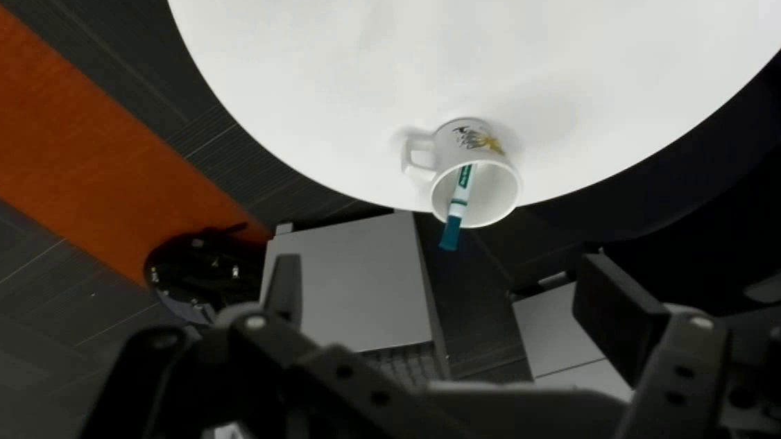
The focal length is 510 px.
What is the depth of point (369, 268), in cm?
147.0
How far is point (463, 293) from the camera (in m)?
2.025
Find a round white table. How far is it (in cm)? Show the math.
Position in the image: (343, 66)
Edge pixels: (216, 95), (734, 95)
Apparent size = 734 - 216 = 518 px
Real size ≈ 55.7 cm
Depth = focal length * real size / apparent size = 510 * 55.7 / 518 = 54.8 cm
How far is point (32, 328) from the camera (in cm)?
222.2
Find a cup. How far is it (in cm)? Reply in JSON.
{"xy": [456, 143], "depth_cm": 52.1}
